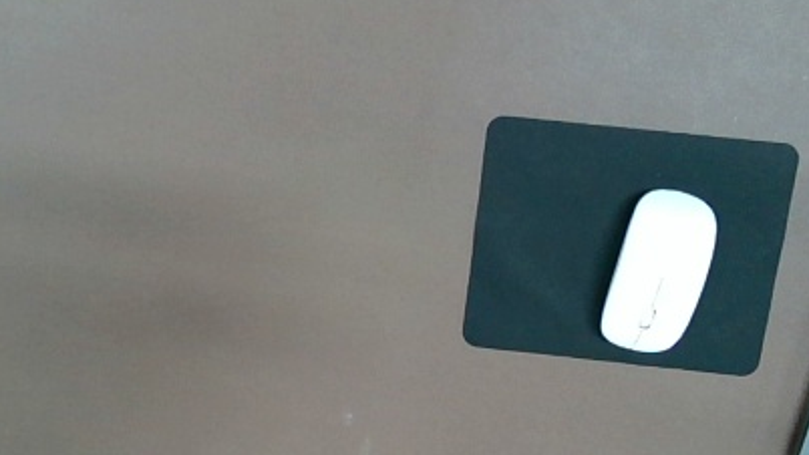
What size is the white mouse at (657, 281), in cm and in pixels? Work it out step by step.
True span ≈ 11.1 cm
Endpoints: (636, 351), (685, 194)
Span in the image = √((685 − 636)² + (351 − 194)²) = 164 px
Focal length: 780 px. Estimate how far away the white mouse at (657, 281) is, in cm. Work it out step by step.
Distance from the camera = focal length × true span / span in the image = 780 × 11.1 / 164 = 52.8 cm
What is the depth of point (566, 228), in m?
0.536
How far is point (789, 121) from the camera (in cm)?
51.1
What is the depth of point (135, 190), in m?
0.555
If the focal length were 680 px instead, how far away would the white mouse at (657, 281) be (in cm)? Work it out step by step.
Distance from the camera = focal length × true span / span in the image = 680 × 11.1 / 164 = 46.0 cm
